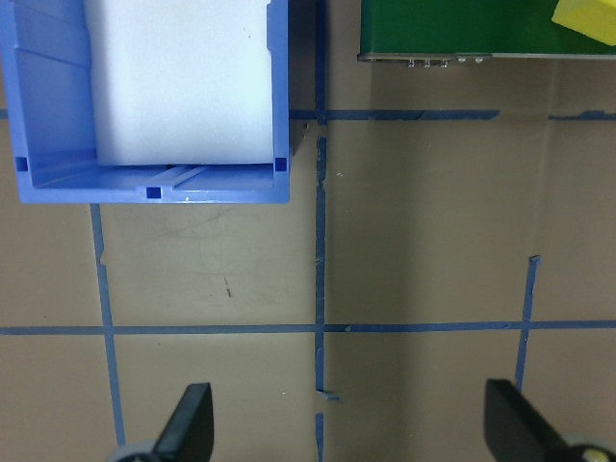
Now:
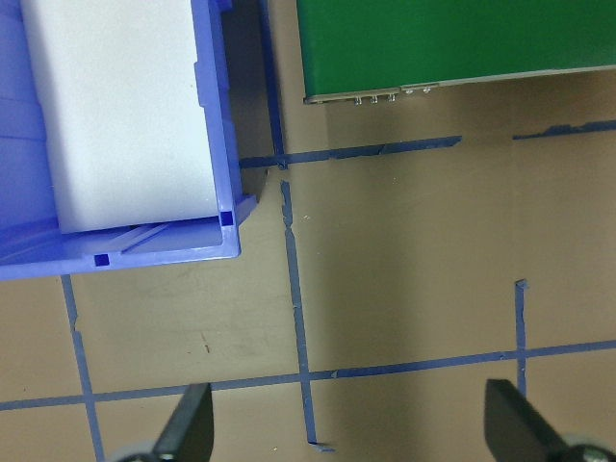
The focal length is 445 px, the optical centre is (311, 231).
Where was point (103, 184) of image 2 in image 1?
[145, 120]
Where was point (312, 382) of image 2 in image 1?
[326, 334]
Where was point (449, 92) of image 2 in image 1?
[495, 65]
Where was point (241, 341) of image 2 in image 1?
[262, 288]
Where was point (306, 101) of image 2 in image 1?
[360, 58]
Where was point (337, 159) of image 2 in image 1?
[376, 120]
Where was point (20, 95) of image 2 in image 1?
[72, 19]
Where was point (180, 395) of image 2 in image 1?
[197, 334]
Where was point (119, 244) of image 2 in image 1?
[166, 180]
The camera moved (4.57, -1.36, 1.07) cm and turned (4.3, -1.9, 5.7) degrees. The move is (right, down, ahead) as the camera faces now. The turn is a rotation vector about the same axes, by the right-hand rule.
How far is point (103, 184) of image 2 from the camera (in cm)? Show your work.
Match in image 1: (145, 120)
Lens distortion: small
Corrected for the turn = (145, 120) rotated by (-4.3, 1.9, -5.7) degrees = (156, 172)
Shift in x = 156 − 103 = 53 px
Pixels from centre = 156 − 311 = -155 px
Depth = (focal length × move right − pixels from centre × move ahead) ÷ shift = (445 × 4.57 − (-155) × 1.07) ÷ 53 = (2033.65 − (-165.85)) ÷ 53 = 2199.5 ÷ 53 = 41.5 cm
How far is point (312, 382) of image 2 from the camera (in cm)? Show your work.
Match in image 1: (326, 334)
Lens distortion: small
Corrected for the turn = (326, 334) rotated by (-4.3, 1.9, -5.7) degrees = (353, 367)
Shift in x = 353 − 312 = 41 px
Pixels from centre = 353 − 311 = 42 px
Depth = (focal length × move right − pixels from centre × move ahead) ÷ shift = (445 × 4.57 − 42 × 1.07) ÷ 41 = (2033.65 − 44.94) ÷ 41 = 1988.71 ÷ 41 = 48.5 cm
